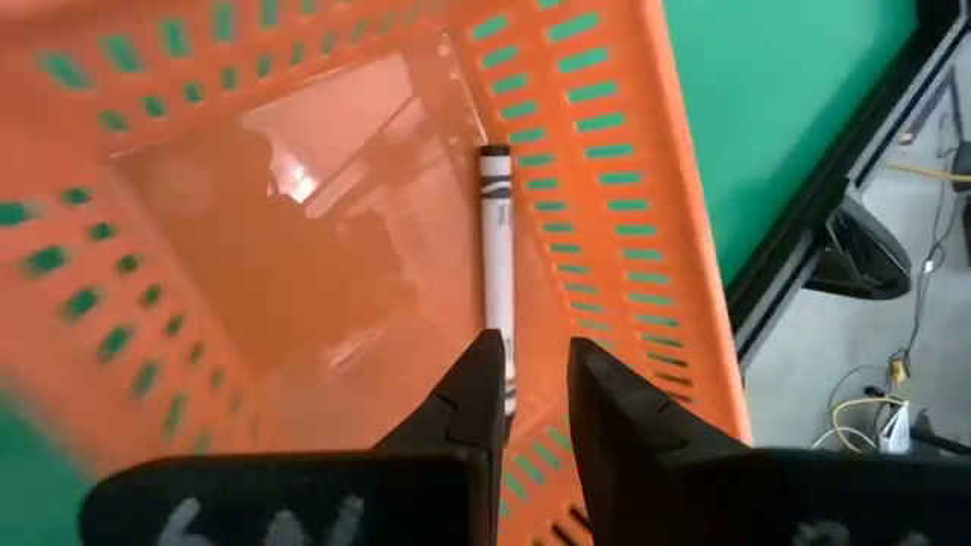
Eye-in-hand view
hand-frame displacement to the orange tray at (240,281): Left 7.3 cm, then up 1.1 cm, then forward 1.9 cm
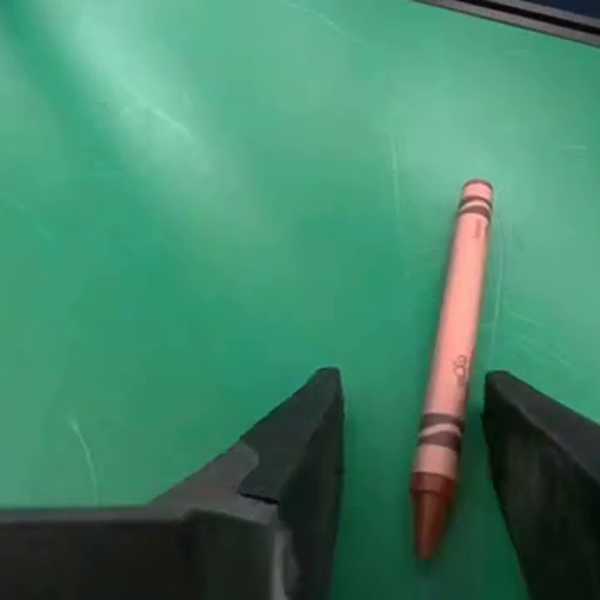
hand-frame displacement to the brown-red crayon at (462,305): Right 1.1 cm, then up 1.5 cm, then forward 1.5 cm
